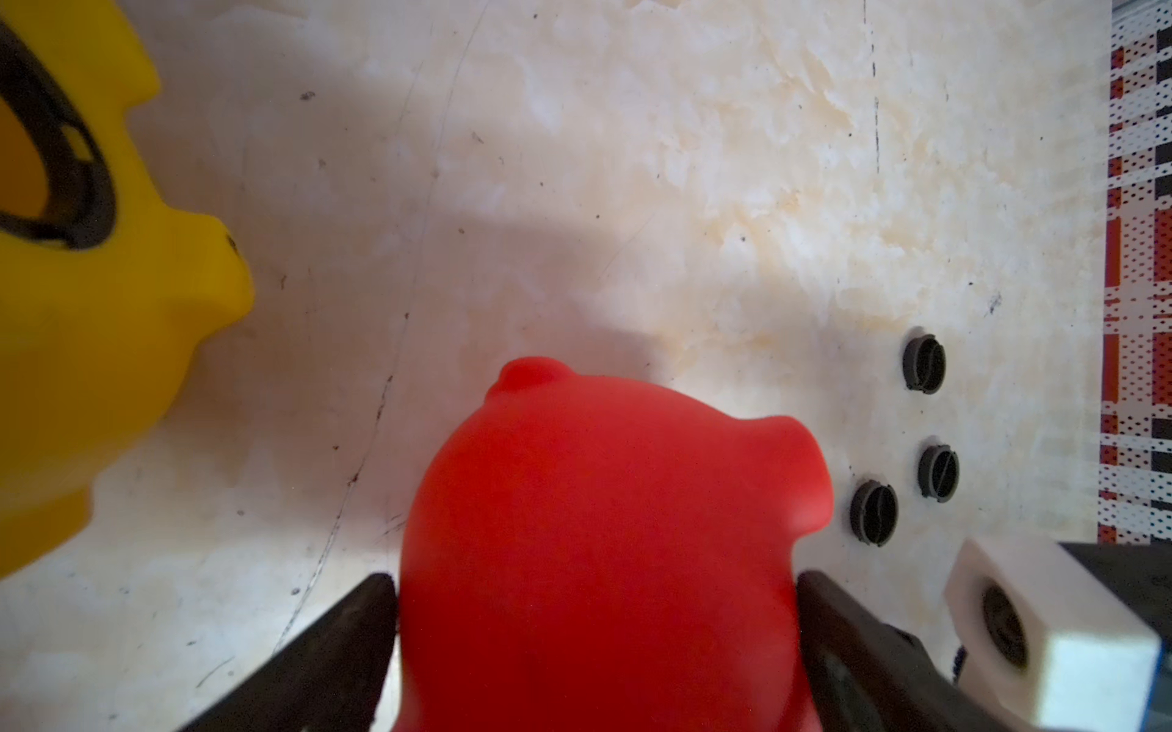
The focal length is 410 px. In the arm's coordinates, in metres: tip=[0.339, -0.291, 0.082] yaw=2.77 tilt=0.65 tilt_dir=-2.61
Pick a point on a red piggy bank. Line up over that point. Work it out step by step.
Red piggy bank: pixel (612, 512)
Where the gripper would land: (592, 594)
Gap right in the image ≈ -0.004 m
Gap up in the image ≈ 0.024 m
Image right, in the arm's axes = (cos(yaw), sin(yaw)) = (cos(2.77), sin(2.77)) = (-0.932, 0.363)
Image up, in the arm's axes = (-sin(yaw), cos(yaw)) = (-0.363, -0.932)
Move = gap right × image right + gap up × image up = -0.004 × (-0.932, 0.363) + 0.024 × (-0.363, -0.932) = (-0.005, -0.024) m
Target = tip + move = (0.339, -0.291) + (-0.005, -0.024) = (0.334, -0.315) m
Length of the move = √((-0.005)² + (-0.024)²) = 0.025 m
Lined up already (within 0.02 m)? 0.025 ≥ 0.02, so no
